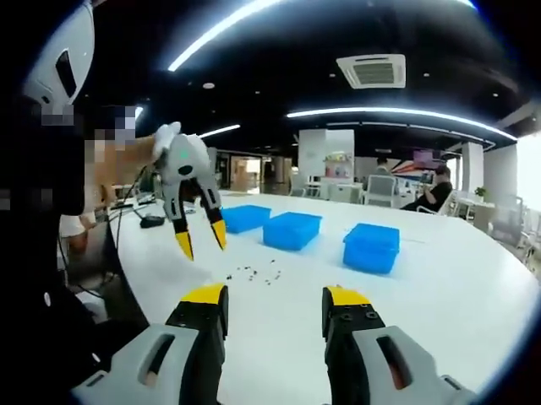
- the spot at pixel 392,215 distance from viewpoint: 0.759m.
- spatial distance the spot at pixel 243,238 to the spot at pixel 253,202: 0.614m.
- camera range to the spot at pixel 292,163: 4.465m.
- the spot at pixel 166,82 farther than the spot at pixel 186,231 by: 1.885m.
- d(the spot at pixel 292,163, the spot at pixel 186,231): 4.402m.
- Euclidean distance the spot at pixel 392,215 to the spot at pixel 166,82: 3.619m.
- the spot at pixel 253,202 distance from viewpoint: 1.091m.
